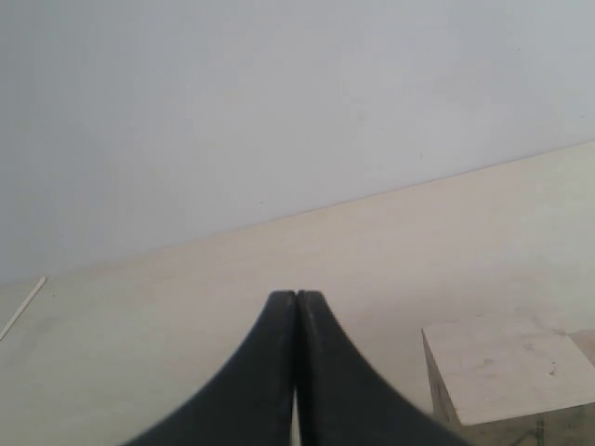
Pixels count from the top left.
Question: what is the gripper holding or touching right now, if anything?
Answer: it doesn't look like it's holding or touching anything.

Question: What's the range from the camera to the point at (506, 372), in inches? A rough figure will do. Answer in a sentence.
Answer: Looking through the camera, the point at (506, 372) is about 10 in away.

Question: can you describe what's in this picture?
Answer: a dark, pointed gripper shape sticks up from the bottom edge in front of a plain beige surface, with a pale blocky object at the lower right, a thin light stick-like thing at the left and a blank greyish wall behind.

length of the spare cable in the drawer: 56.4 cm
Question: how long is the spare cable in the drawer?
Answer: 56.4 cm

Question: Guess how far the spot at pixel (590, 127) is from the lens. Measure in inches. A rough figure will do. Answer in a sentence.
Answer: Looking through the camera, the spot at pixel (590, 127) is about 26 in away.

